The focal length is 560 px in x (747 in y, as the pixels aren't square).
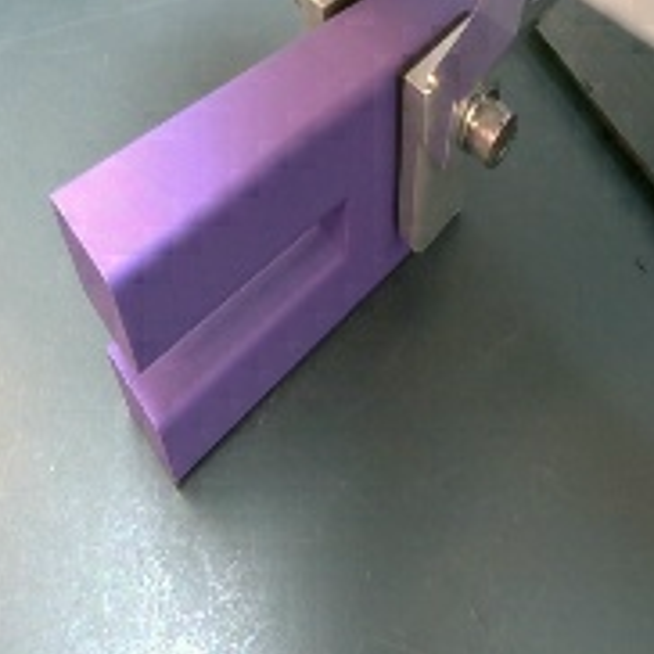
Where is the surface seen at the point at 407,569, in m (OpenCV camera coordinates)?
(0.018, 0.039, 0.123)

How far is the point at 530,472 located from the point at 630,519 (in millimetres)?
25

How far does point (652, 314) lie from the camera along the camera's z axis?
0.155 m

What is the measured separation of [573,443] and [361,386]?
0.054m

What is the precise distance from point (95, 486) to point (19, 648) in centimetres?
2.6

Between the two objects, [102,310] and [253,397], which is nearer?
[102,310]

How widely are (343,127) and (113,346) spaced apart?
6.1cm

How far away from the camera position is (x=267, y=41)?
195 mm

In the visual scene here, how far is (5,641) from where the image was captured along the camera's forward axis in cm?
11.5

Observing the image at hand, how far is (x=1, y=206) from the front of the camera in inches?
6.24

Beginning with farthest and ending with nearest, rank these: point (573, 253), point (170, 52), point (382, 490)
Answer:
point (170, 52) → point (573, 253) → point (382, 490)

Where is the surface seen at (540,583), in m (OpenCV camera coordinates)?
(0.047, 0.042, 0.123)

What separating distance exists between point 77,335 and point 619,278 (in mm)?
150

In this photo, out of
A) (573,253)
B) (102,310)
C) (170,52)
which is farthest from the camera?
(170,52)

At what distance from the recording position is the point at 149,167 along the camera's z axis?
0.103 metres

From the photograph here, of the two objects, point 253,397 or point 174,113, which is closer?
point 253,397

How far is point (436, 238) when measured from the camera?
0.162 meters

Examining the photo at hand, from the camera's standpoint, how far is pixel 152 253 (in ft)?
0.314

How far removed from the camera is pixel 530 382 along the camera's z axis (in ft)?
0.470

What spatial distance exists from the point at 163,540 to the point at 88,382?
0.036m

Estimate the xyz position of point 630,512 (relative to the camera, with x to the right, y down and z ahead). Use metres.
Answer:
(0.072, 0.033, 0.130)

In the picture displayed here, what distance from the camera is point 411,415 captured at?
0.138 meters
